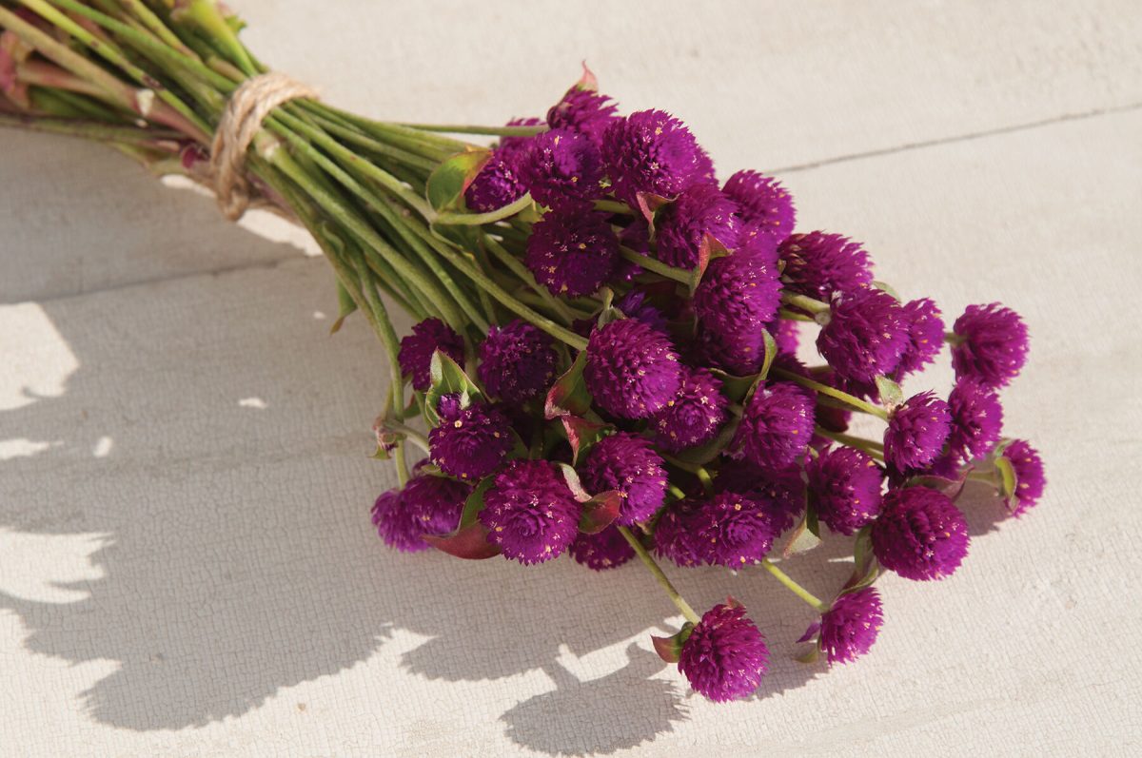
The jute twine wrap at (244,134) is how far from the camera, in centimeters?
The jute twine wrap at (244,134) sits about 45.3 centimeters away.
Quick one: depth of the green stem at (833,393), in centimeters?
38.4 centimeters from the camera.
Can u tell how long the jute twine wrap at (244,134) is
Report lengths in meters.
Around 0.041 meters long.
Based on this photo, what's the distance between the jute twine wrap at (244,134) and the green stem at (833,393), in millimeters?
Just about 183 millimeters.
